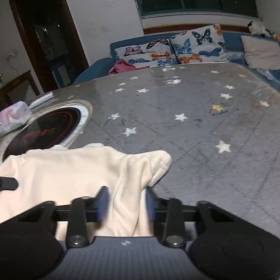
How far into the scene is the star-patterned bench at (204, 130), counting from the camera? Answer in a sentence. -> The star-patterned bench at (204, 130) has a depth from the camera of 23.3 centimeters.
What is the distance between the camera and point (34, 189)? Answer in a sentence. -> The camera is separated from point (34, 189) by 16.0 centimeters.
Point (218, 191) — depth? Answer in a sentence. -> The depth of point (218, 191) is 15.6 centimeters.
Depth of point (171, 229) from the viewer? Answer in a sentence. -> Point (171, 229) sits 6.2 centimeters from the camera.
